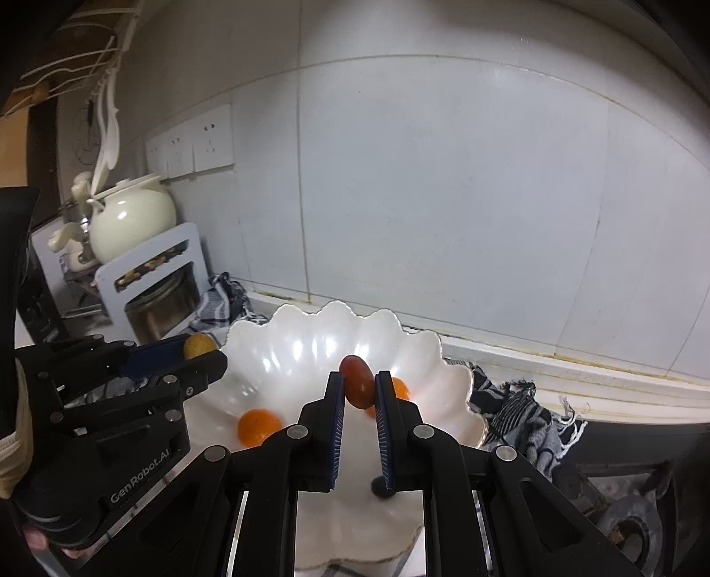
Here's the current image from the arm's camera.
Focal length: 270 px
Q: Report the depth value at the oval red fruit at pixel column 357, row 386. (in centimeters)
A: Around 12.1 cm.
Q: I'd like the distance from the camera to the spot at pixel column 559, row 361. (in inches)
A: The depth is 10.9 in.
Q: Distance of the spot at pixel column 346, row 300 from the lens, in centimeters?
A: Roughly 35.9 cm.
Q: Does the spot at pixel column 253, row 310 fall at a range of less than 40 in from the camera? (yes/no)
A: yes
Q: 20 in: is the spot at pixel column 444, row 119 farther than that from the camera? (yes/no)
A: no
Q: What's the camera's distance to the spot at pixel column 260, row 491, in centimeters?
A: It's about 4.9 cm away.
